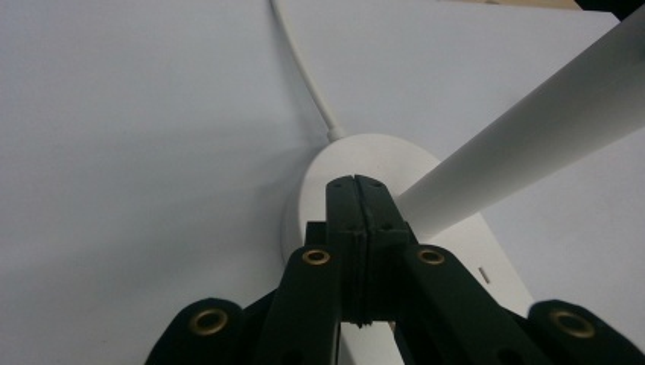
Along the viewing direction, how far away is the spot at (x=171, y=120), in centimetres? Just the number. 16.7
Compute the depth of the stem at (x=525, y=140) in camera coordinates. Measure in centimetres. Just the number. 8.7
For the log: distance between the spot at (x=171, y=120) and the stem at (x=525, y=140), in centimetres? Just the number. 15.4
